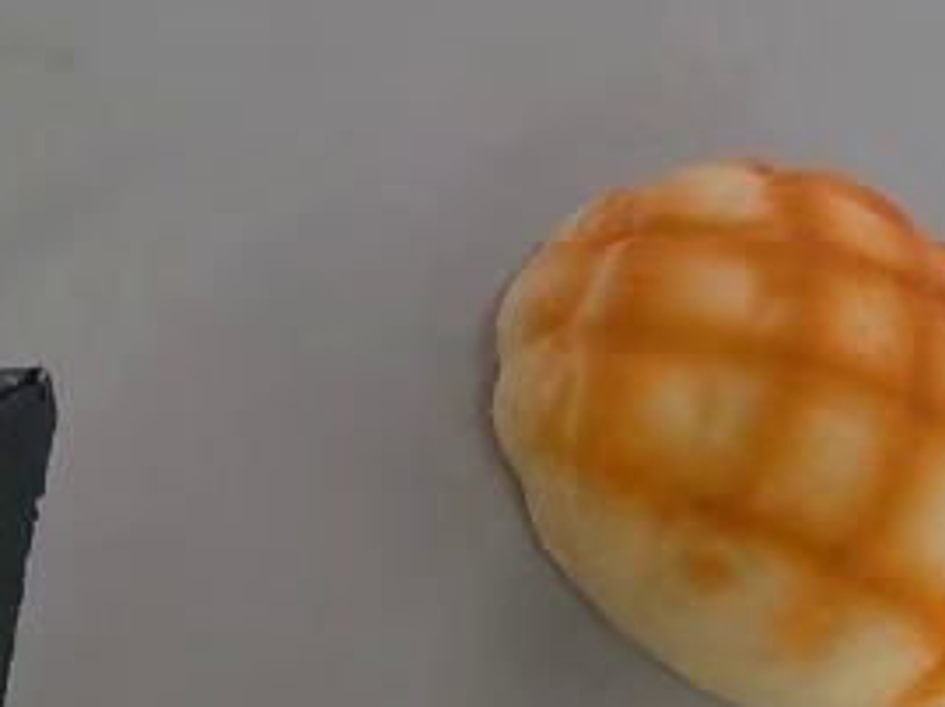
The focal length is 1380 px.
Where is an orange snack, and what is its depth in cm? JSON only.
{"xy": [740, 348], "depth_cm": 19.4}
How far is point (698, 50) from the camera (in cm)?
28.6
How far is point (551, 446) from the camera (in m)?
0.197
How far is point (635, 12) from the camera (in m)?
0.286
